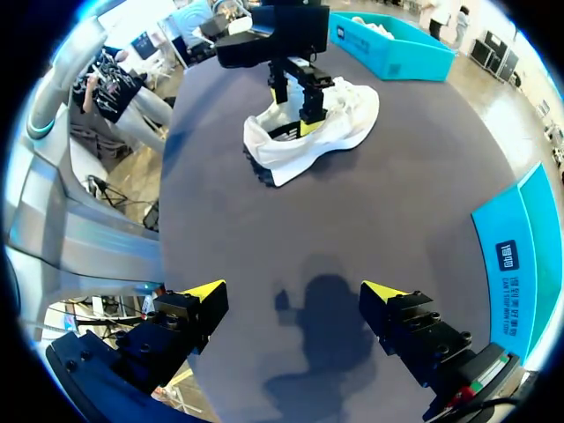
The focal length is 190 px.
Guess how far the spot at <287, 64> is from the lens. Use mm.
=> About 166 millimeters.
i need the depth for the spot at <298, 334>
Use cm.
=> About 24.8 centimeters.
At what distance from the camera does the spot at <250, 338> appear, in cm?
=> About 25.5 centimeters.
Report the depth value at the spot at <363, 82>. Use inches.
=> About 14.7 inches.
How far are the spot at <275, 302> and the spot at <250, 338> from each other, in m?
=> About 0.082 meters.
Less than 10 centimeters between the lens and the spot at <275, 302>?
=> No.
